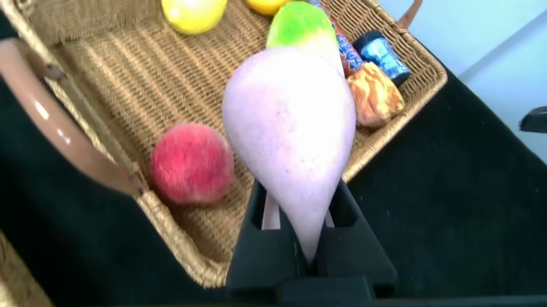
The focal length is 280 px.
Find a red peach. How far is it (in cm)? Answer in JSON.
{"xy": [192, 164], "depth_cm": 19.8}
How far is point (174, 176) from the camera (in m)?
0.198
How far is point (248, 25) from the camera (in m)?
0.372
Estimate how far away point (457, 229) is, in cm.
33.4
